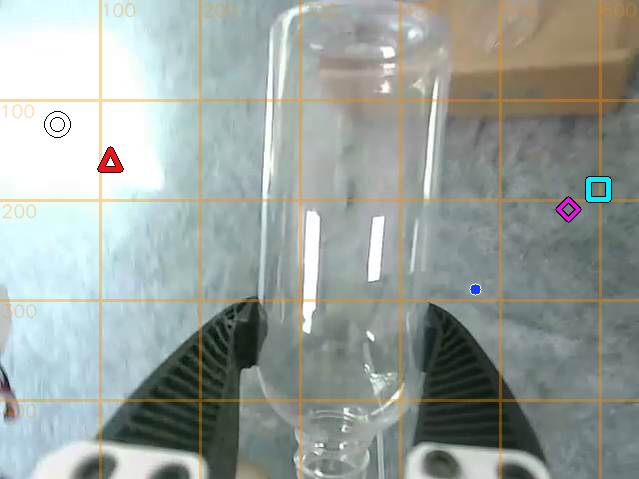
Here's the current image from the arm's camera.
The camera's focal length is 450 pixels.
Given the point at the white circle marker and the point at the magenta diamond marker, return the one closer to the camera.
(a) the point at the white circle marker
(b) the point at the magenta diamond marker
b
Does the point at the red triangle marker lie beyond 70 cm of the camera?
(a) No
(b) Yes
a
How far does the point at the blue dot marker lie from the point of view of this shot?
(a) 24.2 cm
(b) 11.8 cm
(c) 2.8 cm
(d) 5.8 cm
a
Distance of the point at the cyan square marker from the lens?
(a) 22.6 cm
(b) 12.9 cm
a
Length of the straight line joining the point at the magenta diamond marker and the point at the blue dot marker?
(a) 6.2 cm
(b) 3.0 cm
a
